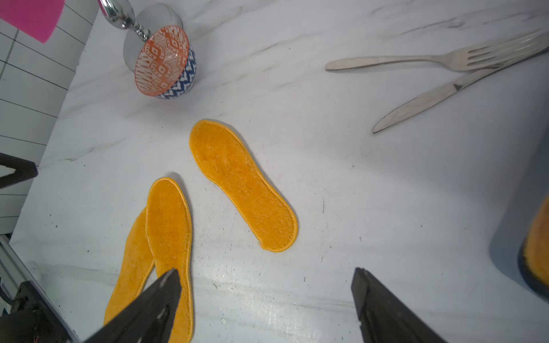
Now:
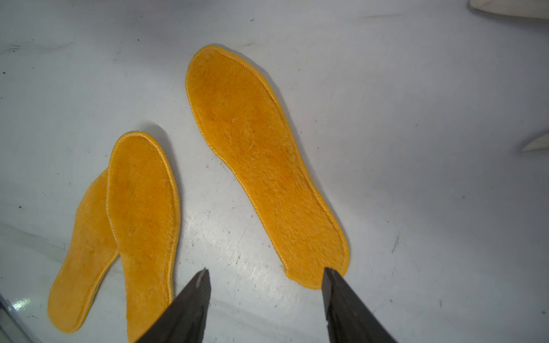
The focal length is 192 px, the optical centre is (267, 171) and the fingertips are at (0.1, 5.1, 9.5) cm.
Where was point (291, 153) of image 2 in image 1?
[250, 166]
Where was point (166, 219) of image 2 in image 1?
[182, 228]
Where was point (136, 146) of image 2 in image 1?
[162, 186]
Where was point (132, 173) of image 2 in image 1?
[160, 204]
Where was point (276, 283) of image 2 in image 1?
[257, 256]
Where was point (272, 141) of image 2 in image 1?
[239, 162]
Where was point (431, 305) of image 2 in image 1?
[355, 242]
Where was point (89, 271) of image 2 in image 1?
[133, 284]
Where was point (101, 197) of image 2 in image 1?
[142, 226]
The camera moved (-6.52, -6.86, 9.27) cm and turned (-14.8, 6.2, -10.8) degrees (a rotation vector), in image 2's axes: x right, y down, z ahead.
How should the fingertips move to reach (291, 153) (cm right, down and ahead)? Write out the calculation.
In image 1: (250, 166)
Lens distortion: small
Corrected for the turn = (250, 166) rotated by (14.8, -6.2, 10.8) degrees = (234, 109)
Shift in x = 234 - 291 = -57 px
Pixels from centre = 234 - 267 = -33 px
Depth = (focal length * move right - pixels from centre * move ahead) / shift = (192 * (-6.52) - (-33) * 9.27) / (-57) = (-1251.84 - (-305.91)) / (-57) = -945.93 / (-57) = 16.6 cm
Right of the camera = (x - centre x) * depth / focal length = (291 - 267) * 16.6 / 192 = 2.1 cm
Down from the camera = (y - centre y) * depth / focal length = (153 - 171) * 16.6 / 192 = -1.6 cm
From the fingertips = (right, down, depth) - fingertips = (2.1, -1.6, 16.6) - (0.1, 5.1, 9.5) = (2.0, -6.7, 7.1) cm
Between the fingers? no
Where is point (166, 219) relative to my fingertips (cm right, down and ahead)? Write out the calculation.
In image 1: (182, 228)
Lens distortion: small
Corrected for the turn = (182, 228) rotated by (14.8, -6.2, 10.8) degrees = (154, 160)
Shift in y = 160 - 219 = -59 px
Pixels from centre = 160 - 171 = -11 px
Depth = (focal length * move down - pixels from centre * move ahead) / shift = (192 * (-6.86) - (-11) * 9.27) / (-59) = (-1317.12 - (-101.97)) / (-59) = -1215.15 / (-59) = 20.6 cm
Right of the camera ~ -10.7 cm
Down from the camera ~ 4.8 cm
From the fingertips = (right, down, depth) - fingertips = (-10.7, 4.8, 20.6) - (0.1, 5.1, 9.5) = (-10.8, -0.3, 11.1) cm
Between the fingers? no
